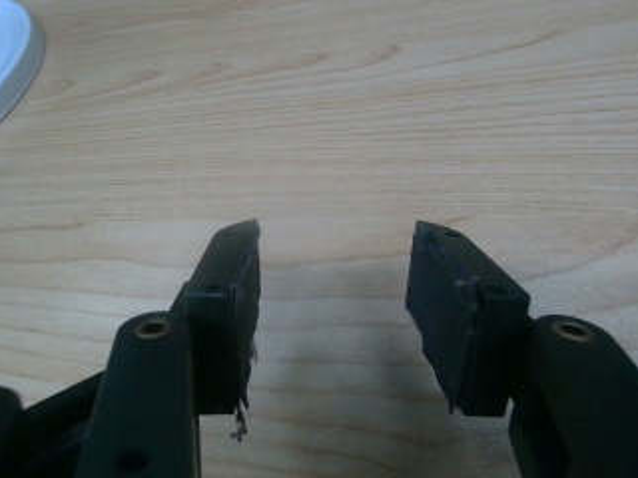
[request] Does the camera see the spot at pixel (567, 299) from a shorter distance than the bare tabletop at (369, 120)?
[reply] yep
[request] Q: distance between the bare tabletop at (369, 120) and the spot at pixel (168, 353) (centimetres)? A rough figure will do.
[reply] roughly 13 centimetres
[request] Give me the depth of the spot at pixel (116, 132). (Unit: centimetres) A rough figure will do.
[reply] 19 centimetres.
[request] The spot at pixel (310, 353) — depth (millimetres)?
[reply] Roughly 121 millimetres.
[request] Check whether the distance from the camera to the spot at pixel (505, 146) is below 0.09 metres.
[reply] nope
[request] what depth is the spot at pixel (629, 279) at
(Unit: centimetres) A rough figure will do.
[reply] About 12 centimetres from the camera.
